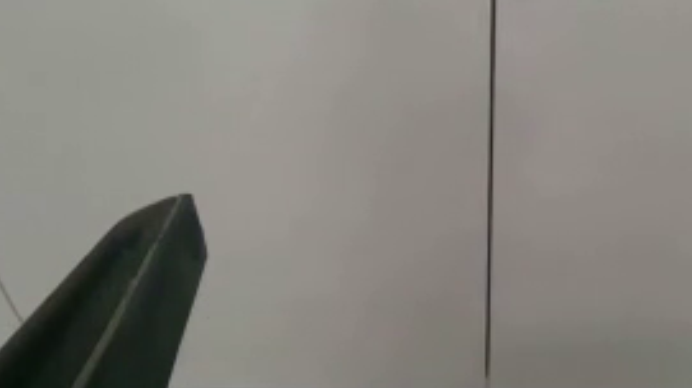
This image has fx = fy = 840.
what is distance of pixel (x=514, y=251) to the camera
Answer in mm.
611
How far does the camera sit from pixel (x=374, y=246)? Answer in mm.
623
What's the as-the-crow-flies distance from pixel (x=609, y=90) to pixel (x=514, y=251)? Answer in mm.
153
